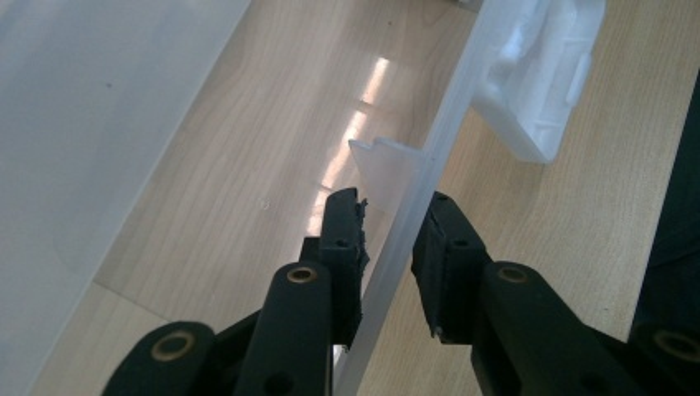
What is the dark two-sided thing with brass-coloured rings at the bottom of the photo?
A robot gripper
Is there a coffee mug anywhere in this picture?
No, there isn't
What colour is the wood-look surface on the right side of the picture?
It is a light tan brown.
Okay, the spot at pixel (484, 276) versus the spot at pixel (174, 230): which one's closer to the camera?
Going with the spot at pixel (484, 276).
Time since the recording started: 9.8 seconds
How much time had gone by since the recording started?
9.8 seconds
